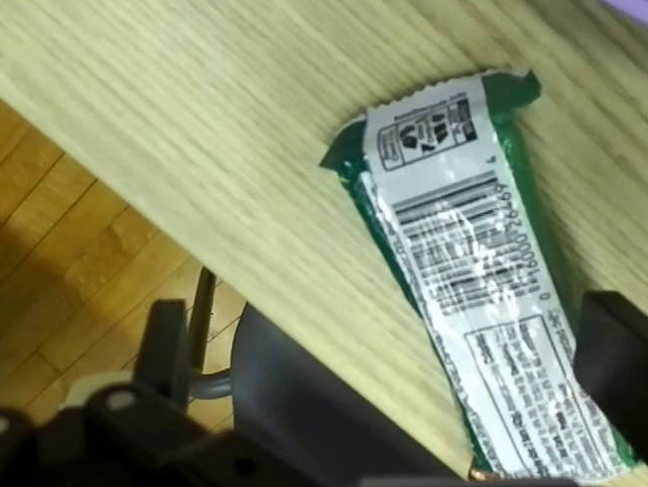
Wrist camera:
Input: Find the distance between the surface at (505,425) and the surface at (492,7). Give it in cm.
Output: approx. 10.6 centimetres
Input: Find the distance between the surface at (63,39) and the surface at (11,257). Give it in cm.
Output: approx. 100.9 centimetres
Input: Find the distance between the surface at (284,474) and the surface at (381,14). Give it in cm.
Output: approx. 12.7 centimetres
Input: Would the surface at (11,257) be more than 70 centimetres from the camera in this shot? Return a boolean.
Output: true
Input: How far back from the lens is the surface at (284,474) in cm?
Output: approx. 8.8 centimetres
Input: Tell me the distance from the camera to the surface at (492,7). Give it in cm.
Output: approx. 17.7 centimetres
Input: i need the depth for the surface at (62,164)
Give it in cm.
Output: approx. 102.2 centimetres
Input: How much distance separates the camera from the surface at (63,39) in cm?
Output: approx. 19.3 centimetres
